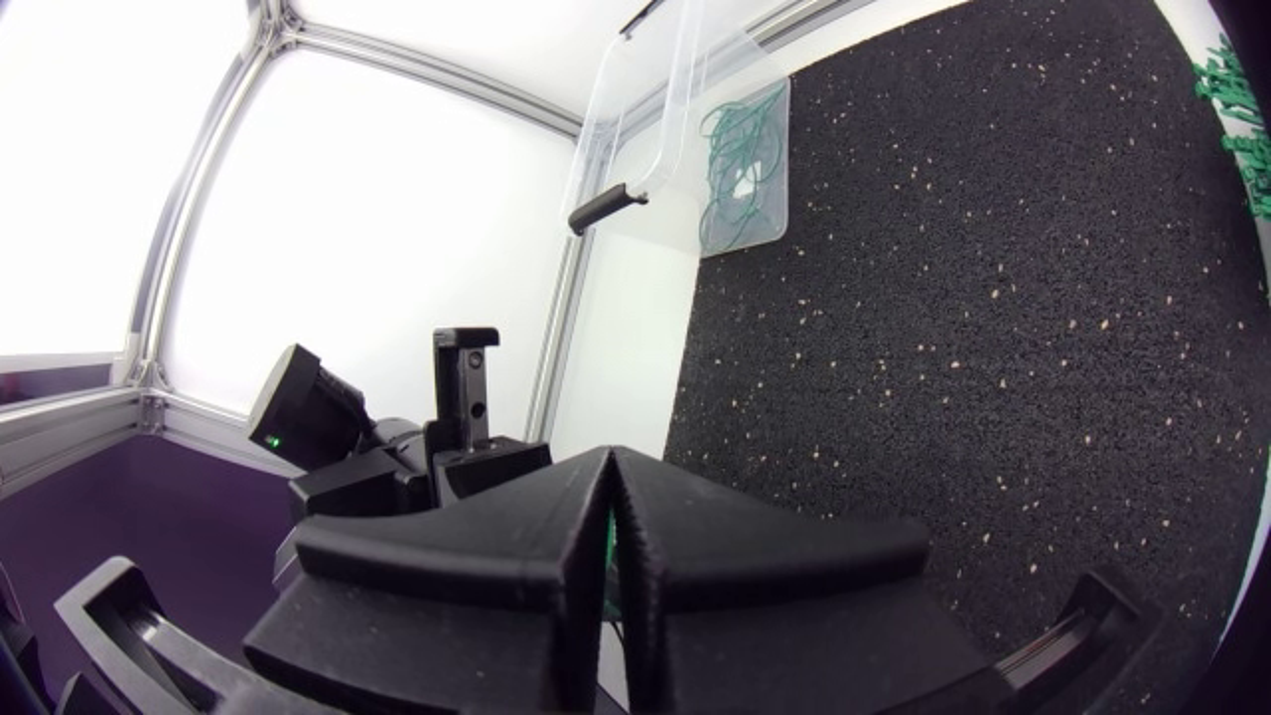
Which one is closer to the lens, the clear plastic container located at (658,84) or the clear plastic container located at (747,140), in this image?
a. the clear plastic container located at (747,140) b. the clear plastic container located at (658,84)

a

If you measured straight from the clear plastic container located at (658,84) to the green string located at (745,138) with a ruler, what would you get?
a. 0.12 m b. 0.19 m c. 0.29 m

b

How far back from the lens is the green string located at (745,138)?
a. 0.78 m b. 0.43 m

b

